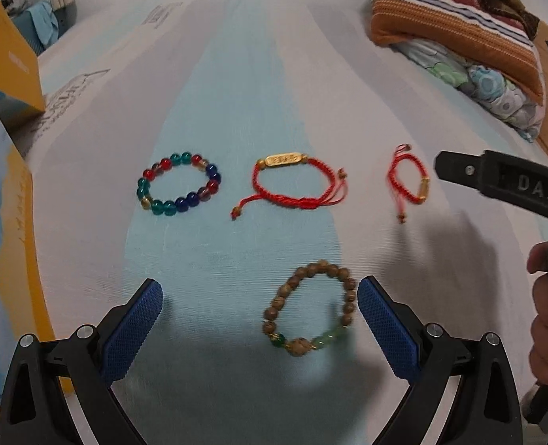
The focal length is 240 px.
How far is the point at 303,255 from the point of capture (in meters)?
0.159

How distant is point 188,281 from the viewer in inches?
5.55

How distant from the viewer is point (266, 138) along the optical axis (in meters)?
0.220

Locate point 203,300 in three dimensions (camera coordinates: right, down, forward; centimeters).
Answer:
(-4.2, 4.7, 13.7)

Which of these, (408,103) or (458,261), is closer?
(458,261)

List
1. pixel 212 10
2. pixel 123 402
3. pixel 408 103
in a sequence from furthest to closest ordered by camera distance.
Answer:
pixel 212 10 → pixel 408 103 → pixel 123 402

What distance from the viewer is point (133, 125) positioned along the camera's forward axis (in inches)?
8.44

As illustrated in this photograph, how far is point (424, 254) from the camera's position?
17.3 cm

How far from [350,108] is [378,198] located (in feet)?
0.505

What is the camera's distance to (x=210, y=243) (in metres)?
0.156

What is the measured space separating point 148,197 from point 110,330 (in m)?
0.117

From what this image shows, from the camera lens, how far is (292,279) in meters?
0.144

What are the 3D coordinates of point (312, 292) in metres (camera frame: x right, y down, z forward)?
(0.024, 0.044, 0.148)

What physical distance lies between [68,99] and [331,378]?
48.4 cm

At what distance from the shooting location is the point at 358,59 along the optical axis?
0.436m

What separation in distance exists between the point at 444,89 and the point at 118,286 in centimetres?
79.2

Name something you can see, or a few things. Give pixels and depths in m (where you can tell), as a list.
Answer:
- gold bar (284, 160): 0.195 m
- smaller red cord bracelet (409, 179)
- open yellow lid (12, 61)
- pillow (459, 35)
- coloured glass bead bracelet (179, 184)
- wooden bead bracelet (310, 310)

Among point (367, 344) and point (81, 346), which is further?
point (367, 344)
